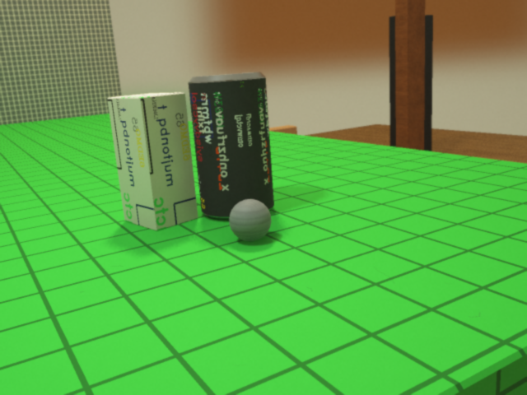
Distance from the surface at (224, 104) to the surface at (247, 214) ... 9.9 centimeters
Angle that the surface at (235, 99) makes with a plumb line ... 0°
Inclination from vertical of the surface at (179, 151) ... 0°
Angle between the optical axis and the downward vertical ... 76°
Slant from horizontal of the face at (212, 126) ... 90°
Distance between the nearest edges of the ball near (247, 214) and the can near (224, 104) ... 3.5 centimeters
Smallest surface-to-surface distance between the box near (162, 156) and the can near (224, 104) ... 0.5 centimeters
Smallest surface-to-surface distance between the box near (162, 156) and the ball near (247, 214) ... 6.8 centimeters
